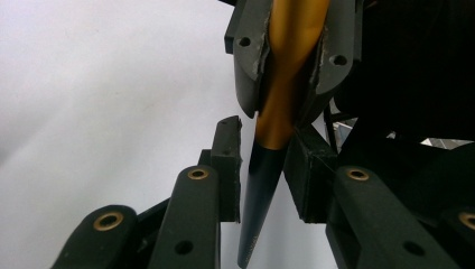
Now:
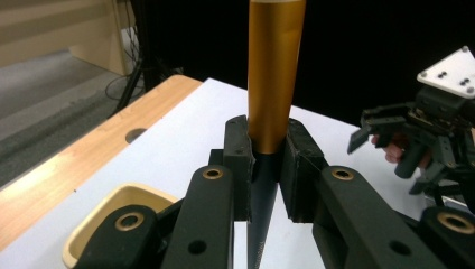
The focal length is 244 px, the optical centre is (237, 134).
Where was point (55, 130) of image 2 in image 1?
out of view
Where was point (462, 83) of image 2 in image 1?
out of view
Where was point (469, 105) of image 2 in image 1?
out of view
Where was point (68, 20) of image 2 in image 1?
out of view
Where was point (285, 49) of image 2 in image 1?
moved
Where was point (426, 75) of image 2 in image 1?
out of view
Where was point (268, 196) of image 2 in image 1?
on the gripper
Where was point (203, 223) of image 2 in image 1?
on the gripper
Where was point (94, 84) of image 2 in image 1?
out of view
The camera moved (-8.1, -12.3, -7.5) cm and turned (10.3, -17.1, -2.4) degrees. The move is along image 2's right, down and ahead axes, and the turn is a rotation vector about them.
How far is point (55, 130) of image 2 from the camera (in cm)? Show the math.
In image 1: out of view, so can't triangulate
Estimated depth ≈ 136.2 cm
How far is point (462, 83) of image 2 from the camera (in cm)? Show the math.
In image 1: out of view, so can't triangulate
Estimated depth ≈ 25.4 cm
